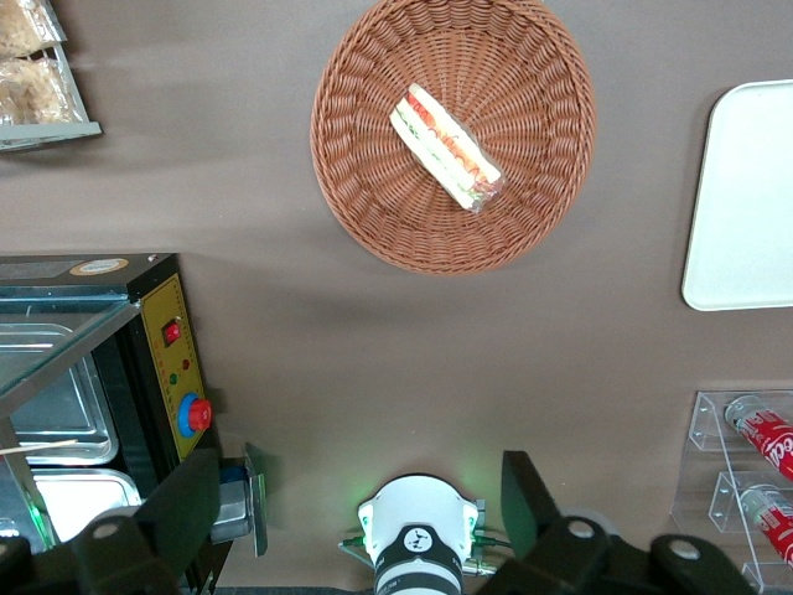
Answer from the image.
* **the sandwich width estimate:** 5.1 centimeters
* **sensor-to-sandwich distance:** 46.5 centimeters
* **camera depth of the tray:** 56.1 centimeters
